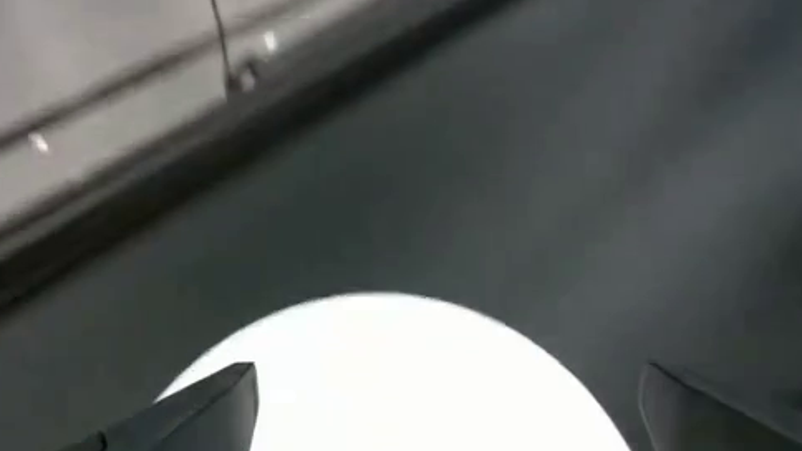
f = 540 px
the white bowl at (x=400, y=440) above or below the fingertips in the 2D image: Below
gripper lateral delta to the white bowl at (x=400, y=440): Left: 1 centimetre
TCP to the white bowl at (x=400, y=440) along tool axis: 6 centimetres
